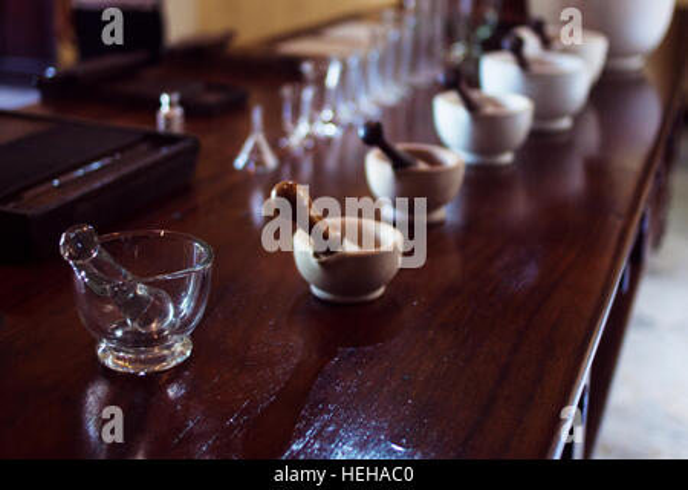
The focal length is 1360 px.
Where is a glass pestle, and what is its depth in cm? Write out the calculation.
Pixel: (116, 282)
Opposite edges: (63, 235), (168, 329)
Span in pixels = sqrt((168 - 63)^2 + (329 - 235)^2) = 141 px
Actual span: about 9.8 cm
Depth = focal length * actual span / span in pixels = 1360 * 9.8 / 141 = 94.5 cm
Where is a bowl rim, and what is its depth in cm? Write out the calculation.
Pixel: (162, 235)
Opposite edges: (100, 238), (213, 262)
Span in pixels = sqrt((213 - 100)^2 + (262 - 238)^2) = 116 px
Actual span: about 8.1 cm
Depth = focal length * actual span / span in pixels = 1360 * 8.1 / 116 = 95.0 cm
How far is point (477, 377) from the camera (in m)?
0.952
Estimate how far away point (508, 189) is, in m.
1.371
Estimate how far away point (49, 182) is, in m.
1.182
